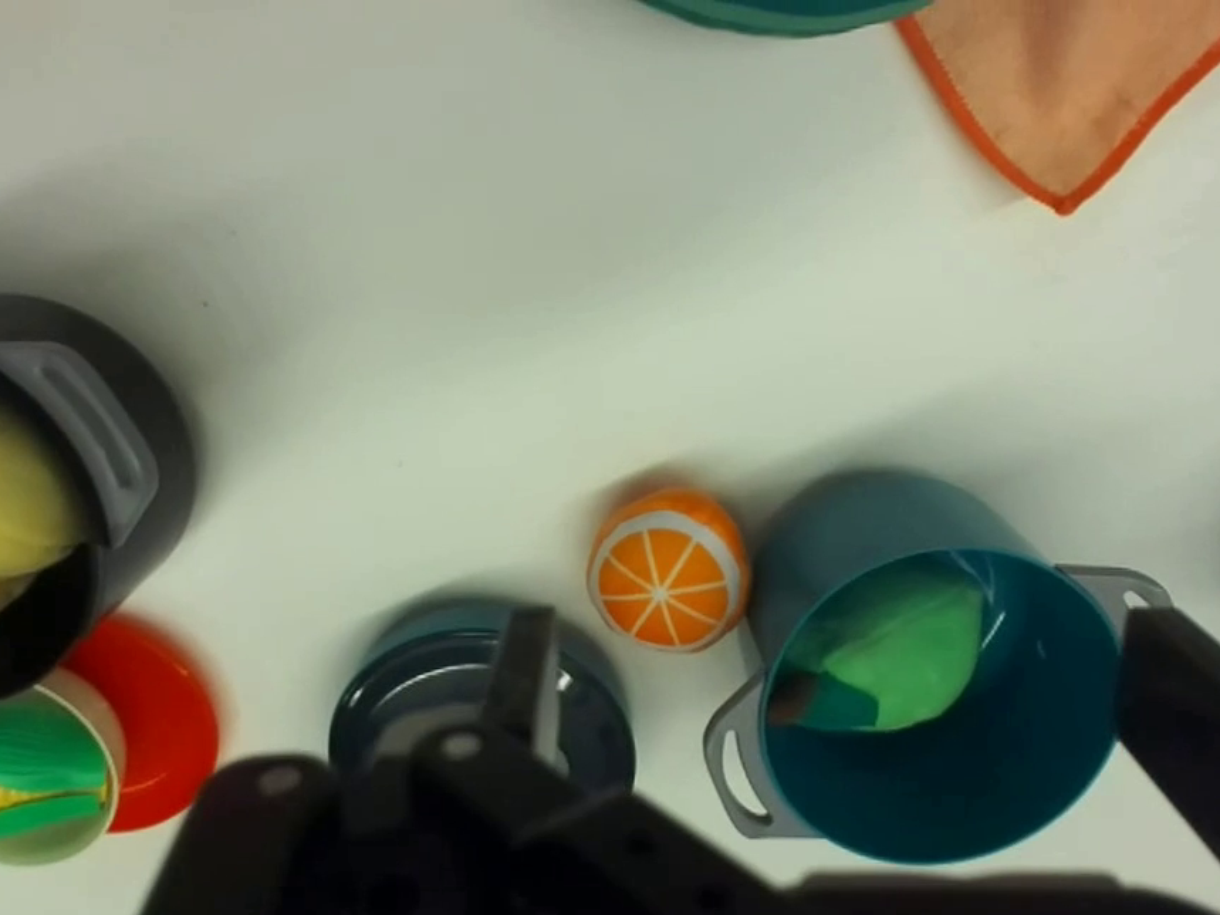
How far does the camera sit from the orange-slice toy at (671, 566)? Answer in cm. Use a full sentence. The z-distance from the camera to the orange-slice toy at (671, 566) is 34 centimetres.
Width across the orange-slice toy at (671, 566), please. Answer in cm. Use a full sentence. The orange-slice toy at (671, 566) is approximately 5 centimetres in width.
